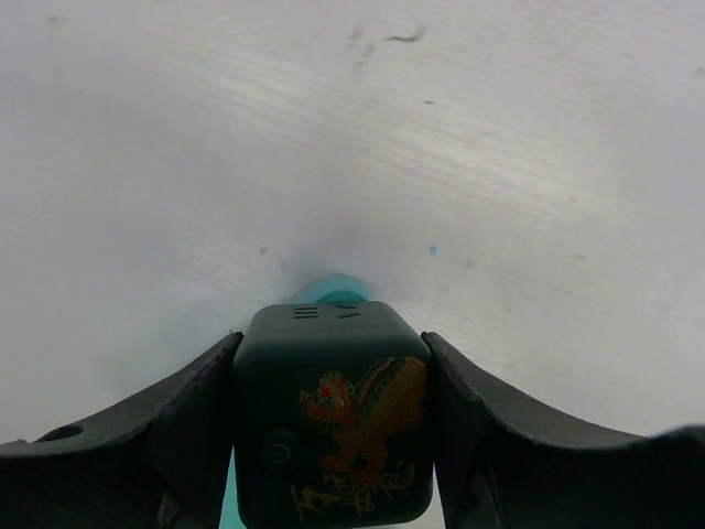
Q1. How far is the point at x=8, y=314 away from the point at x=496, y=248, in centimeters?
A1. 23.1 centimeters

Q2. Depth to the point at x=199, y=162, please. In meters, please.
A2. 0.186 meters

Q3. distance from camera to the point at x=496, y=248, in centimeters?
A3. 19.8 centimeters

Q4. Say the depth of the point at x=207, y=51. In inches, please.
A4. 6.9 inches

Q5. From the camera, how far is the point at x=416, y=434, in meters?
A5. 0.113 meters

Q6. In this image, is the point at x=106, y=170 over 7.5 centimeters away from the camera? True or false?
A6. true

